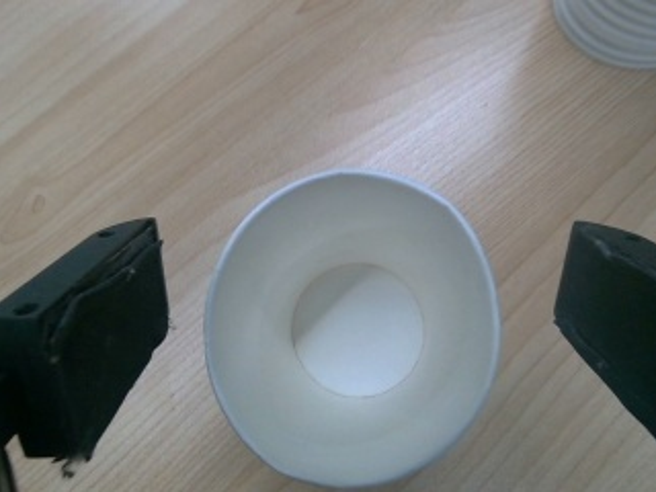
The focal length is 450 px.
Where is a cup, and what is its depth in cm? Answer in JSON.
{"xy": [351, 331], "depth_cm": 18.4}
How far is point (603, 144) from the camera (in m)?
0.192
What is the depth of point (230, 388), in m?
0.110
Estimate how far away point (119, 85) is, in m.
0.220
